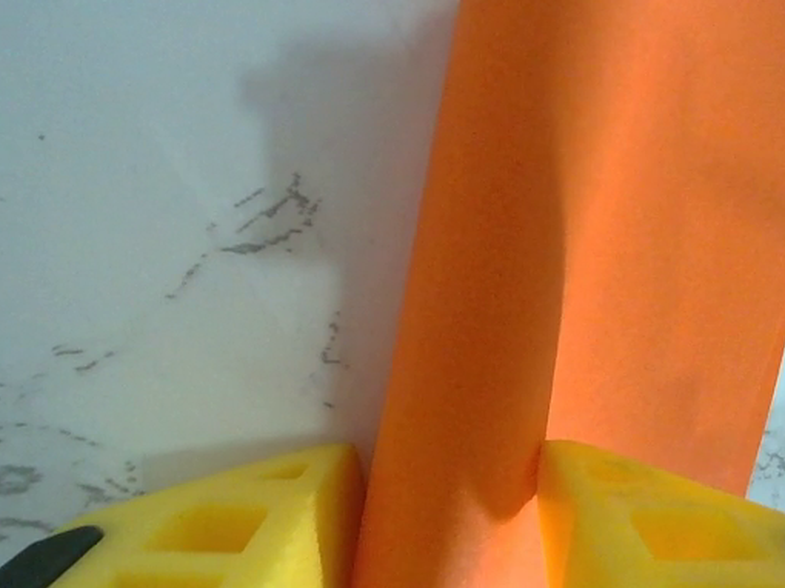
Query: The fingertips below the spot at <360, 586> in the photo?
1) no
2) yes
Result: 1
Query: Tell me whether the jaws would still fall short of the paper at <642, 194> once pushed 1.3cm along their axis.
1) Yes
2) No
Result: 1
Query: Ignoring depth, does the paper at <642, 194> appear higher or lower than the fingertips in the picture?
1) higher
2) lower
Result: 1
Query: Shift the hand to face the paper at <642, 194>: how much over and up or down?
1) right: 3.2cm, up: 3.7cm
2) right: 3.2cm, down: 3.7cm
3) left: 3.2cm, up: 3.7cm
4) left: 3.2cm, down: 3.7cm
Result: 1
